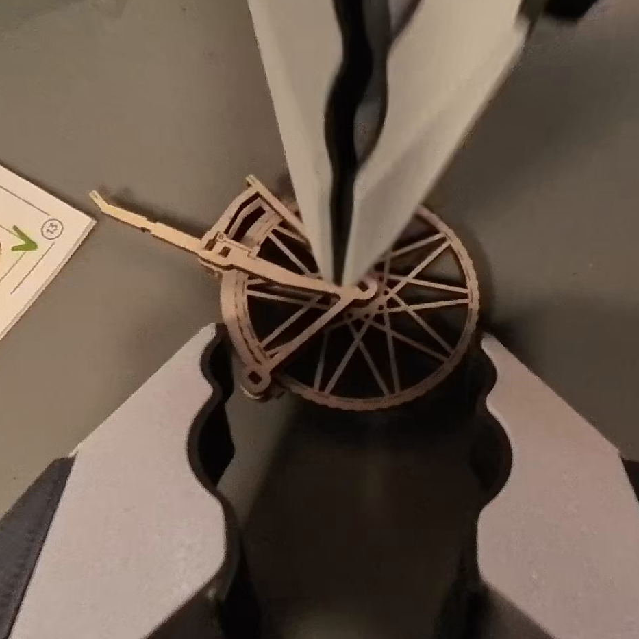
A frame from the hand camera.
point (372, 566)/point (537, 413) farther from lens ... Point (372, 566).
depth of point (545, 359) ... 150 mm.
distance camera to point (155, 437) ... 96 mm.
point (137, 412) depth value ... 103 mm.
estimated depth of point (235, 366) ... 151 mm.
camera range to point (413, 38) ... 121 mm.
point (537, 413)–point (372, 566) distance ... 60 mm.
